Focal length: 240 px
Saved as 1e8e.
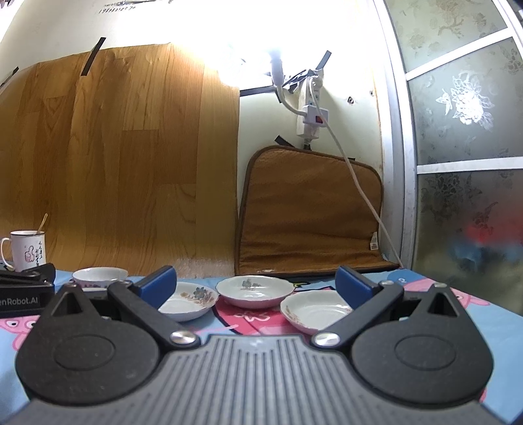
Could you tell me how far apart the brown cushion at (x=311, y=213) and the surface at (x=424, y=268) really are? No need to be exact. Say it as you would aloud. Thirty-six centimetres
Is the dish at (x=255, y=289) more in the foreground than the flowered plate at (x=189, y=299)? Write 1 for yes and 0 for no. 0
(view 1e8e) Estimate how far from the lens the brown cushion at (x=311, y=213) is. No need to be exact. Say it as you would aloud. Fifty-six centimetres
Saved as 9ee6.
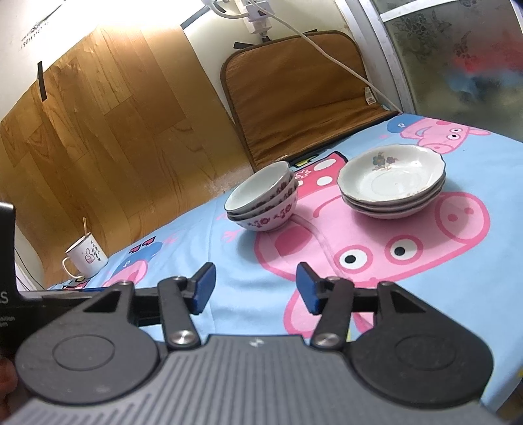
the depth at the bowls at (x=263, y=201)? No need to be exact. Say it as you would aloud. Twenty-five centimetres
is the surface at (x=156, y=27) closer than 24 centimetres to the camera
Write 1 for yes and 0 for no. 0
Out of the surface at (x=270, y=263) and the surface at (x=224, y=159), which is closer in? The surface at (x=270, y=263)
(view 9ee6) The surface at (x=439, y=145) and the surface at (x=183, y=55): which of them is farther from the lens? The surface at (x=183, y=55)
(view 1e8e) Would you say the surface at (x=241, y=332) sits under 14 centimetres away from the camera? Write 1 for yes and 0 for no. 0
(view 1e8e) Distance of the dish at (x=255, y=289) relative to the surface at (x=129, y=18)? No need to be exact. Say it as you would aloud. Seventy-six centimetres
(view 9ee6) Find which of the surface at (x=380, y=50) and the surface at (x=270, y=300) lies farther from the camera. The surface at (x=380, y=50)
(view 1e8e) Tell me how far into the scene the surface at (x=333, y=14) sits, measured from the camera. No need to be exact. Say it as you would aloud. Fifty-nine centimetres
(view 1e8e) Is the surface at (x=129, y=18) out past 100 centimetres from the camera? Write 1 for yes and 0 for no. 0
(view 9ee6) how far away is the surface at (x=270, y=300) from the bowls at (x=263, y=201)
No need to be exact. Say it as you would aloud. Ten centimetres
